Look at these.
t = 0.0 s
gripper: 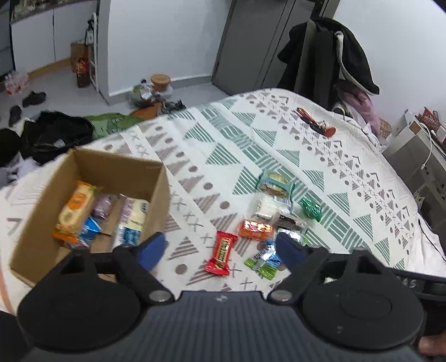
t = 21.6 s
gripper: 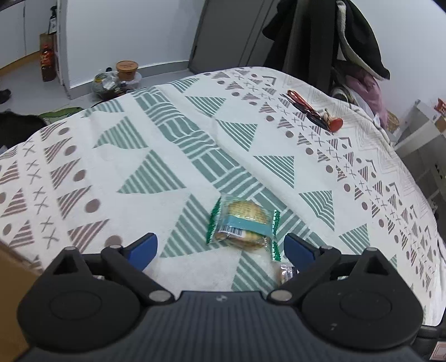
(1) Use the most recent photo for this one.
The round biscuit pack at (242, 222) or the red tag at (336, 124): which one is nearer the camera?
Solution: The round biscuit pack
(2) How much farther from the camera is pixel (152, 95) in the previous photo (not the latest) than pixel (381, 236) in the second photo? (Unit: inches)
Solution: 37.3 inches
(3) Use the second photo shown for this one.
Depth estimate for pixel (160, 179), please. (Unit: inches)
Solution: 9.1 inches
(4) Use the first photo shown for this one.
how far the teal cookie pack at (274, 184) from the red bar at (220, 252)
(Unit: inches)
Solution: 7.0 inches
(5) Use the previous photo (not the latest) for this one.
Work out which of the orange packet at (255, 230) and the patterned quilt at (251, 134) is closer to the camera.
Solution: The orange packet
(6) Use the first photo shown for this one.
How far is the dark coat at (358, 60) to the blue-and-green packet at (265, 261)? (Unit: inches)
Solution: 34.7 inches
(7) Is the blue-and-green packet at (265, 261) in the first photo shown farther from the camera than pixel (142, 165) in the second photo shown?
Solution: Yes
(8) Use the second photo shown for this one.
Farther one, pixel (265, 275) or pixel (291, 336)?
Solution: Pixel (265, 275)
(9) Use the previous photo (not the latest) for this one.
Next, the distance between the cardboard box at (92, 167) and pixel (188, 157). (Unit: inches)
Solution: 7.4 inches
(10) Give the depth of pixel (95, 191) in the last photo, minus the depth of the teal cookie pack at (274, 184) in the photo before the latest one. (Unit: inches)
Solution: -7.6 inches
